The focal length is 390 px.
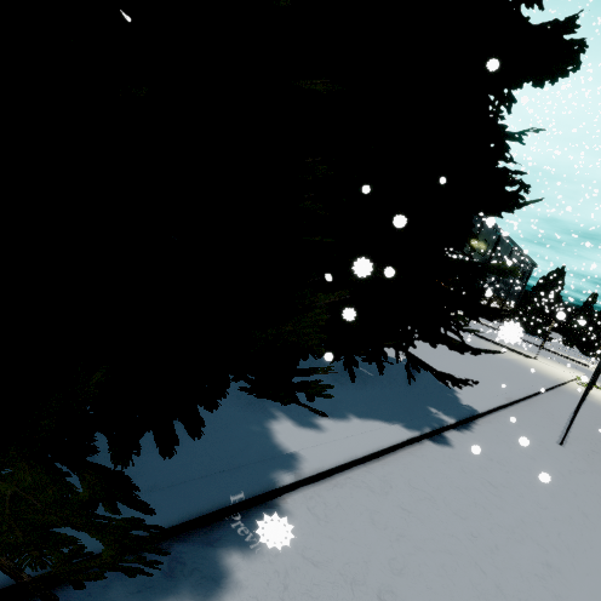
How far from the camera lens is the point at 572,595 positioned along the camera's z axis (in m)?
3.60

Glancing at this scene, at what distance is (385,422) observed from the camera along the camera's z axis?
19.6 ft

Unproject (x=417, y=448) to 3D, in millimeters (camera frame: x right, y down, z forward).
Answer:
(1825, 2347, 5712)

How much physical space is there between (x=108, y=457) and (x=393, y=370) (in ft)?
23.6

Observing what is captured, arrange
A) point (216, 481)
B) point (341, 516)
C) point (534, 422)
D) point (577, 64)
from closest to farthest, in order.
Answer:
point (216, 481) → point (341, 516) → point (577, 64) → point (534, 422)

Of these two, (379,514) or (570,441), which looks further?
(570,441)

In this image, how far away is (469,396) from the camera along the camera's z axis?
9.26 m

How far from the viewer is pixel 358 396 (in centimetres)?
666

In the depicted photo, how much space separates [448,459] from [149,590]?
183 inches

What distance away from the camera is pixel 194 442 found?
12.7 feet

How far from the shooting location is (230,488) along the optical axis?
10.9ft

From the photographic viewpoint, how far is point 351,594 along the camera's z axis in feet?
9.20

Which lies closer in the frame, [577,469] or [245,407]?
[245,407]

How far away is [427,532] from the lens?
3.80m

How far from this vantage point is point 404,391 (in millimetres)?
7860

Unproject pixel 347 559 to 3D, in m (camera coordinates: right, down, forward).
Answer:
(0.41, 2.23, 3.14)

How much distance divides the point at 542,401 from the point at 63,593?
560 inches

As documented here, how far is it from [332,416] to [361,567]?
97.9 inches

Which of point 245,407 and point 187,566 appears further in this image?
point 245,407

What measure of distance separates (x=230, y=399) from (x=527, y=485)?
4.81 meters

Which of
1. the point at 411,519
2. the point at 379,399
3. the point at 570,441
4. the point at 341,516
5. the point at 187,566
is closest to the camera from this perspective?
the point at 187,566

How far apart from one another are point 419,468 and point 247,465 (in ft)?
8.80

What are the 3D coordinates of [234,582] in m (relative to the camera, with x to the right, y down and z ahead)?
(-0.45, 2.00, 2.66)
